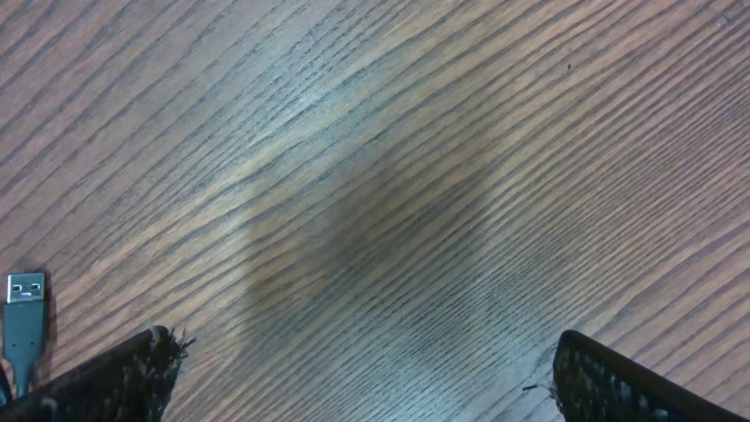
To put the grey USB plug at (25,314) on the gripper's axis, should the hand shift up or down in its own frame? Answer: down
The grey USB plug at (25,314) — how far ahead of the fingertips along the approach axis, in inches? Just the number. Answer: 2.5
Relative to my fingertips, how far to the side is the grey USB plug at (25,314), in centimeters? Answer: 16.0 to the left
